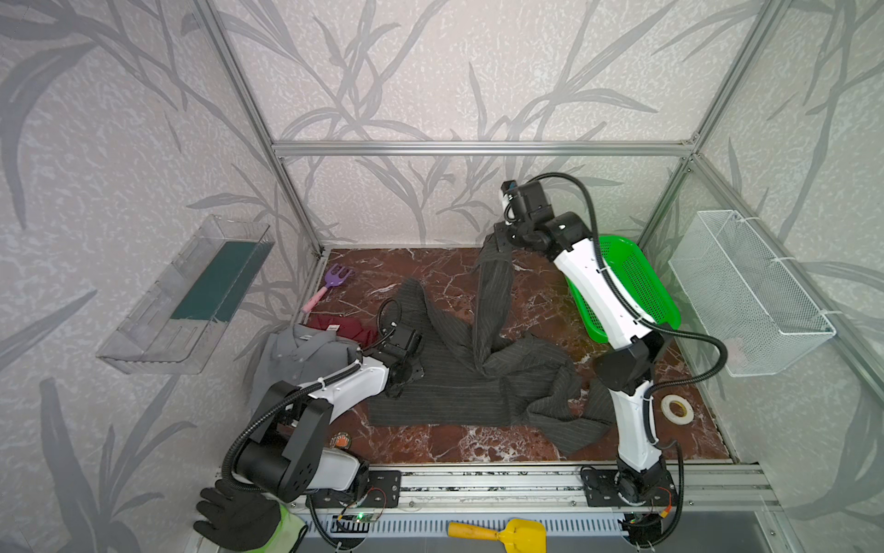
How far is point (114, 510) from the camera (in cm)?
55.7
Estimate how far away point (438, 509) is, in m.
0.738
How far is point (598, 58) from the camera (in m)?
0.821
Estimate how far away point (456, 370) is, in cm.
94.1
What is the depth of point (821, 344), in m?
0.619
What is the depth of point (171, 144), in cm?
66.6
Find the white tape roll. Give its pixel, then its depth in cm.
(668, 399), 88.4 cm
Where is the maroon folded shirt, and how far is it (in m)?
(351, 328), 1.018 m
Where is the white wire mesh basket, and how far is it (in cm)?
(767, 329), 62.1 cm
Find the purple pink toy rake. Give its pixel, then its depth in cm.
(333, 277), 114.7 cm
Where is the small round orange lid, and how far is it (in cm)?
(340, 439), 82.4 cm
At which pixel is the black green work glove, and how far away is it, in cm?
(250, 521), 70.7 cm
